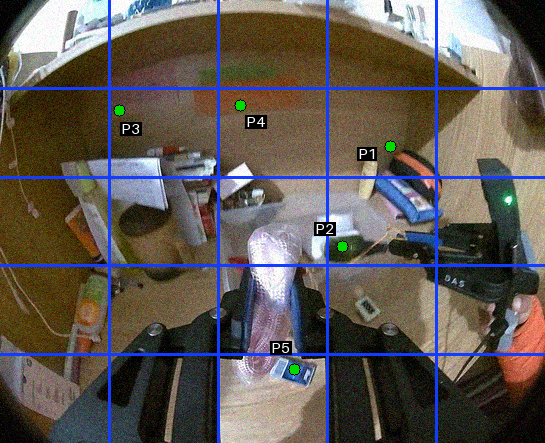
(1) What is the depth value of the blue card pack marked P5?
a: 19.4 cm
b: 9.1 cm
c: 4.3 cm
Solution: a: 19.4 cm
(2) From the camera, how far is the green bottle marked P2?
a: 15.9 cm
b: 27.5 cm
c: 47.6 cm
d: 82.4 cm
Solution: b: 27.5 cm
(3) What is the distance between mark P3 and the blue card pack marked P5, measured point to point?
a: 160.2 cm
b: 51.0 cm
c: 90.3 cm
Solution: b: 51.0 cm
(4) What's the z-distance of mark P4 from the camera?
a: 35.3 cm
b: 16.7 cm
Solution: a: 35.3 cm
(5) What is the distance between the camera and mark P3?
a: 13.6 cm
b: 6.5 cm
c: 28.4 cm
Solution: c: 28.4 cm
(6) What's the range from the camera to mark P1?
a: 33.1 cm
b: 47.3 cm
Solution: b: 47.3 cm
